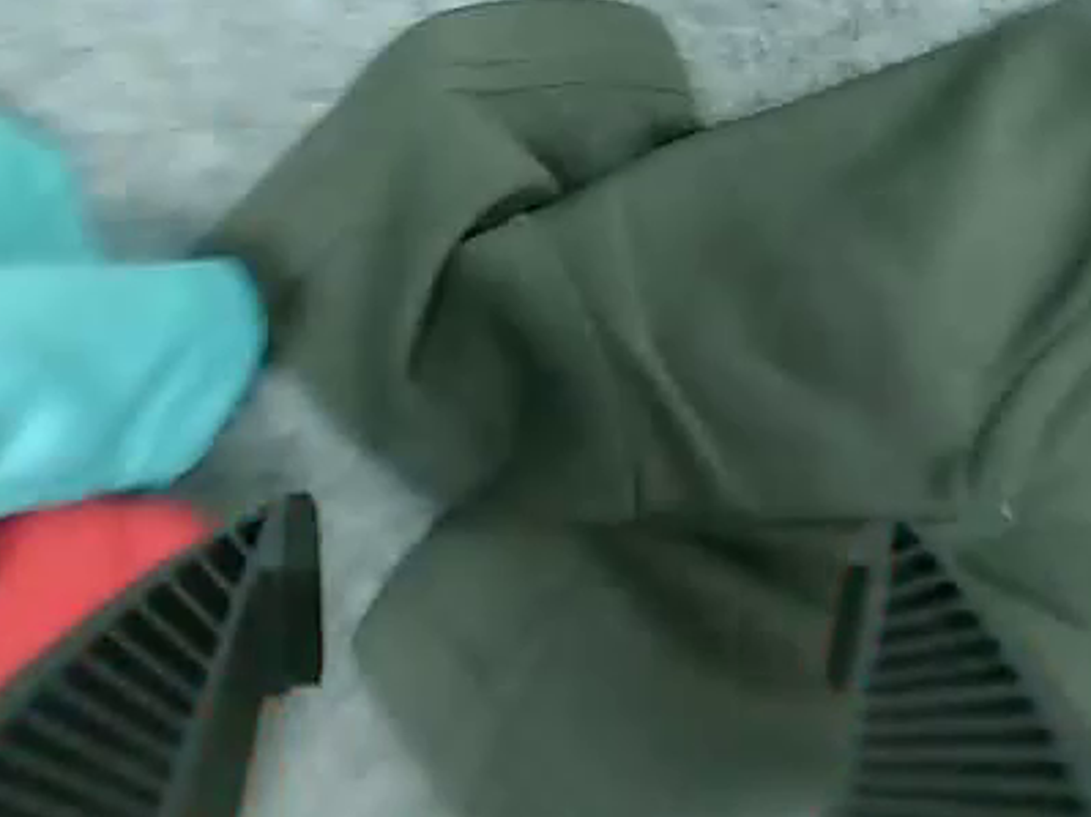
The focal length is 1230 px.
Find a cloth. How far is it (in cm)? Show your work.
Position in the image: (591, 610)
Edges: (738, 122), (745, 810)
Apparent size = √((745 - 738)² + (810 - 122)²) = 688 px
Physical size ≈ 12.5 cm
Depth = focal length · physical size / apparent size = 1230 · 12.5 / 688 = 22.3 cm
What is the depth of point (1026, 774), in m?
0.087
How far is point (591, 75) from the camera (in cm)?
24.0
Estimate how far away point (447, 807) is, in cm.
21.5
